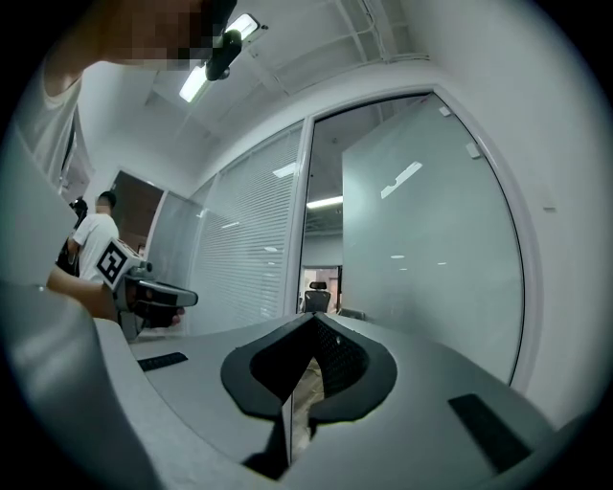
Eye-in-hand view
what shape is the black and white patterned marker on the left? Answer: it's square.
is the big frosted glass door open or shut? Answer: it's open.
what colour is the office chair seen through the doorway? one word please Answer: black
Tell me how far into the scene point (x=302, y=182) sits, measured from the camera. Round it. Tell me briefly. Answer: 55 centimetres, roughly.
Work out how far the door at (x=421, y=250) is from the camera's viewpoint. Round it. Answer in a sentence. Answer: The depth is 35 centimetres.
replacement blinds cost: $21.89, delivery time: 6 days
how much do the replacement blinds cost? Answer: $21.89
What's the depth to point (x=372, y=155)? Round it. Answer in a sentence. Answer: The camera is 49 centimetres from point (x=372, y=155).
